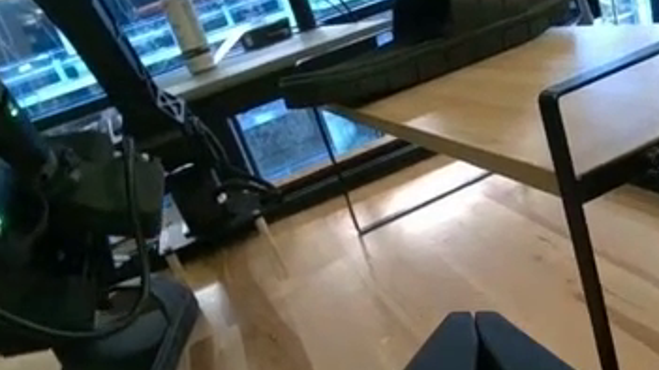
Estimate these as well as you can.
Prompt: hey which is further back, the spot at pixel (x=183, y=130) or the spot at pixel (x=372, y=113)
Response: the spot at pixel (x=183, y=130)

Prompt: What's the range from the camera to the spot at pixel (x=430, y=34)?
Response: 49.1 cm

Prompt: Who's closer to the camera, the spot at pixel (x=261, y=220) or the spot at pixel (x=537, y=77)?
Response: the spot at pixel (x=537, y=77)

Prompt: Roughly how far is the spot at pixel (x=430, y=34) from the spot at pixel (x=261, y=220) in the actual scene?
Response: 33.8 cm

